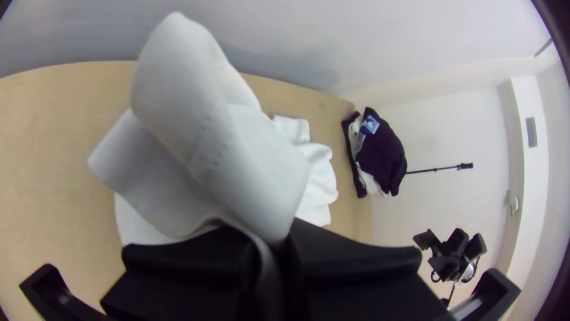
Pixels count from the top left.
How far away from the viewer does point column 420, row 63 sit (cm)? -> 64.1
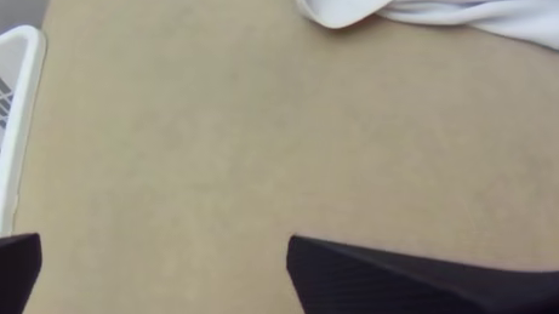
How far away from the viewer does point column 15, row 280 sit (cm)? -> 7.8
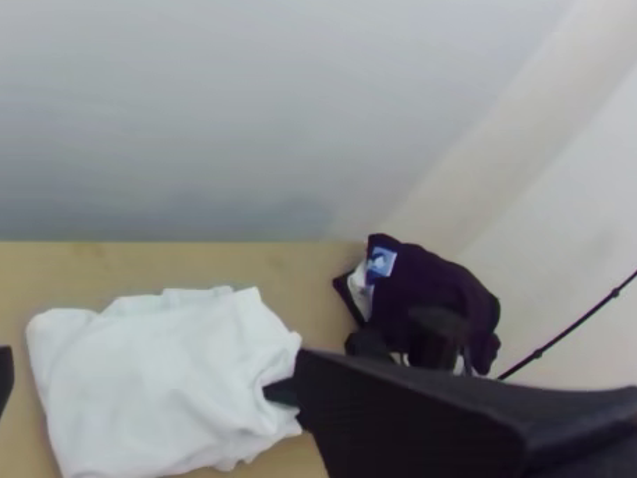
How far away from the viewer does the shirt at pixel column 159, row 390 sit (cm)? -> 39.0
